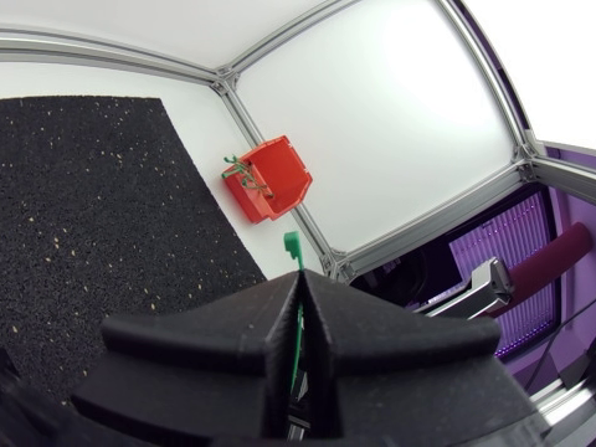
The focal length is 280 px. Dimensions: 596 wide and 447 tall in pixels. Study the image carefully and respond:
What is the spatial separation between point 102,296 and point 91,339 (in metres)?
0.05

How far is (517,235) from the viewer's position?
2291 millimetres

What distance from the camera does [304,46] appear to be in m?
0.72

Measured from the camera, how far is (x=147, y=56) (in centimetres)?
43.2

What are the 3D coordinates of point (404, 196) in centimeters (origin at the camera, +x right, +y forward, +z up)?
(32.6, 81.9, 7.9)

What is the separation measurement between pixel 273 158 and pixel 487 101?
68.2 centimetres

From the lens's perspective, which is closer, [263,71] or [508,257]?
[263,71]

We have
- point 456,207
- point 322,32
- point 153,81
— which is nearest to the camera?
point 153,81

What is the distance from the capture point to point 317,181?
2.812 feet

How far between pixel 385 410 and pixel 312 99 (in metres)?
0.84

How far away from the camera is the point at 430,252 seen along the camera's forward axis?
6.173ft

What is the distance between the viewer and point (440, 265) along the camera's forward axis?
1.87 meters

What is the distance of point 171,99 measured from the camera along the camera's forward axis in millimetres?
531

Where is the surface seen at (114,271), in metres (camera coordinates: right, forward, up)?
(-0.199, 0.258, -0.056)

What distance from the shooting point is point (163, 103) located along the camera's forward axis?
0.49 m

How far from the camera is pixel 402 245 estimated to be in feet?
2.73

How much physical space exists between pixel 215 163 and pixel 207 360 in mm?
597

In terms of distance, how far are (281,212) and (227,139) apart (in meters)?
0.28

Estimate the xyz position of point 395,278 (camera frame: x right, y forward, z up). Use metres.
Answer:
(0.465, 1.278, -0.270)

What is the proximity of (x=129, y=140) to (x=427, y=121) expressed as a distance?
0.76 meters

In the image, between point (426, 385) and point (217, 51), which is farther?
point (217, 51)

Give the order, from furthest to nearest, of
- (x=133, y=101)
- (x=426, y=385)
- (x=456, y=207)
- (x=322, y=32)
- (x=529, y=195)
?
(x=529, y=195), (x=456, y=207), (x=322, y=32), (x=133, y=101), (x=426, y=385)

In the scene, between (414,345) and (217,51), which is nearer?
(414,345)
